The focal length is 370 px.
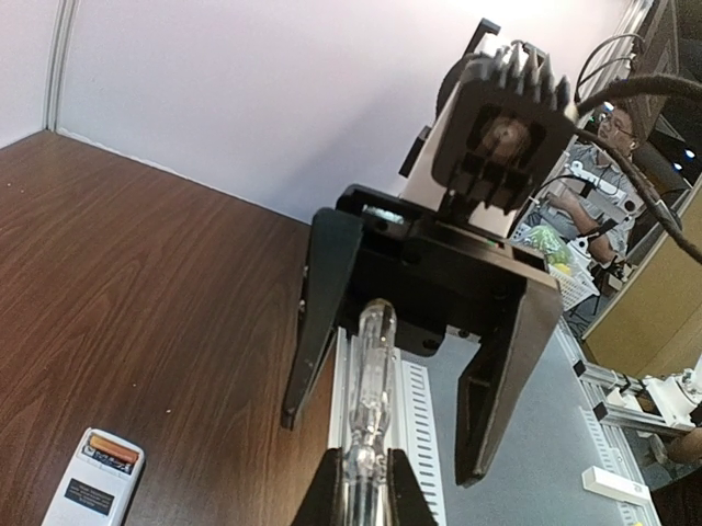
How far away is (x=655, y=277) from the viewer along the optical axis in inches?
87.28

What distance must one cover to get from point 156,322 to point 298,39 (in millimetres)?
495

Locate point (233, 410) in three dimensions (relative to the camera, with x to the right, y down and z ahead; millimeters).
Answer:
(-122, 131, 323)

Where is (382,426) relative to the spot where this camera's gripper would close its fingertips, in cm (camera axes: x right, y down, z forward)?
(0.5, -1.0, 0.5)

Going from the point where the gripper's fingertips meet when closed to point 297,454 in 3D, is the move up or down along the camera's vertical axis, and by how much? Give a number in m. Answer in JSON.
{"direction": "down", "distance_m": 0.117}

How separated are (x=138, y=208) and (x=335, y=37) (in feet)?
1.384

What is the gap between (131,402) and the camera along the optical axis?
27.7 cm

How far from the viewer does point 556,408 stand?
0.531 metres

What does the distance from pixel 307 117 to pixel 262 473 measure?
1.813ft

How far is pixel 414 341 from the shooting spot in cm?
17.7

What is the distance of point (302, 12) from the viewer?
50.7 cm

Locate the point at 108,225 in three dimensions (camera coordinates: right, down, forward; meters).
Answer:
(-0.356, -0.068, 0.434)

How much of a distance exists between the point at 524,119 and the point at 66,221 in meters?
0.552

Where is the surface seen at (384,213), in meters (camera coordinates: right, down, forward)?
(0.010, -0.026, 0.160)

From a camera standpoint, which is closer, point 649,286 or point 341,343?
point 341,343

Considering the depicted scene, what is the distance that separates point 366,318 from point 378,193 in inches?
2.32

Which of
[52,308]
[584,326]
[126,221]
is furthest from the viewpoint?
[584,326]

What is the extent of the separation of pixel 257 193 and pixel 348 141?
201mm

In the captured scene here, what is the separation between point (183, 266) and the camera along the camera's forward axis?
0.444 m

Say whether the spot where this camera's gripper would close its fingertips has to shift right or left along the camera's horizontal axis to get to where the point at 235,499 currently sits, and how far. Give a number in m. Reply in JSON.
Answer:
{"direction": "left", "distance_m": 0.105}

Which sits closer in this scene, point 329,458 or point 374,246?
point 329,458

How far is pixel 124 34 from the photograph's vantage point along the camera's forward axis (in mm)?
505

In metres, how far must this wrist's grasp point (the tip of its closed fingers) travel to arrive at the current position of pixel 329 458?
0.015

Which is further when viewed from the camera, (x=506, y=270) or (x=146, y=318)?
(x=146, y=318)

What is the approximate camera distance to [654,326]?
2.114 m

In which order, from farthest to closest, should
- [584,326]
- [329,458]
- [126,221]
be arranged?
1. [584,326]
2. [126,221]
3. [329,458]

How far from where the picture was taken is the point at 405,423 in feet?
1.295
